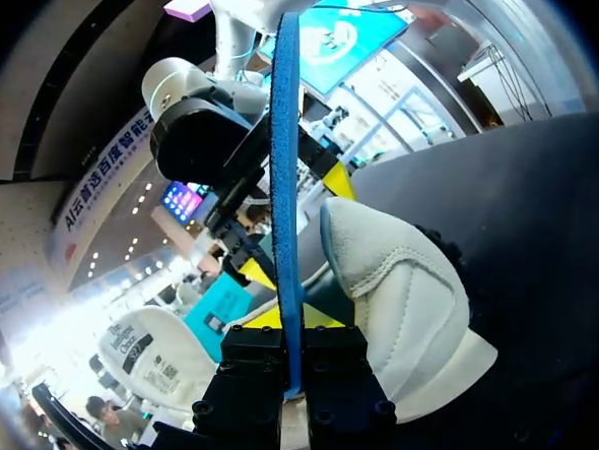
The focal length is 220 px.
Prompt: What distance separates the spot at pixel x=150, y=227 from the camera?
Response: Approx. 5.98 meters.

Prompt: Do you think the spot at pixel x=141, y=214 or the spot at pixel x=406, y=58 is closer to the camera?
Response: The spot at pixel x=406, y=58.

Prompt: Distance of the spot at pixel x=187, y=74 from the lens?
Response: Approx. 0.19 meters.

